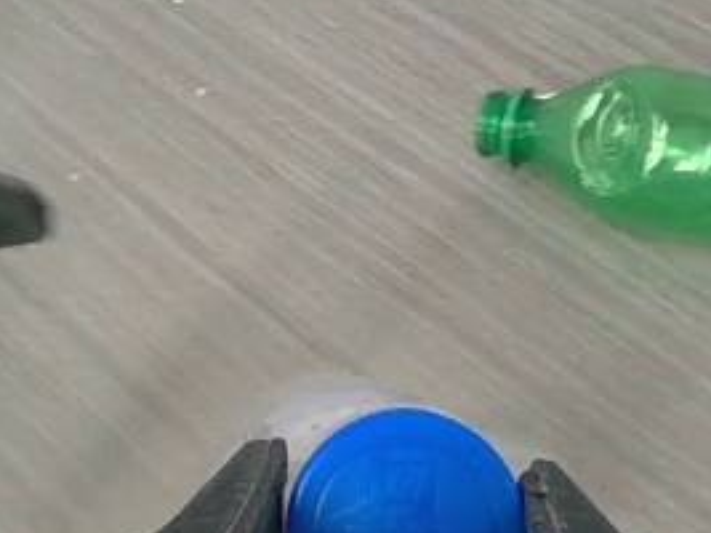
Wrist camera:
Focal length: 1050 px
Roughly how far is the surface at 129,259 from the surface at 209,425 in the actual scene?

roughly 9.1 cm

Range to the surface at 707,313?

roughly 39.9 cm

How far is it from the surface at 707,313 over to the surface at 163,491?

roughly 23.5 cm

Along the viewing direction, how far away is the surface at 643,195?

roughly 38.0 cm

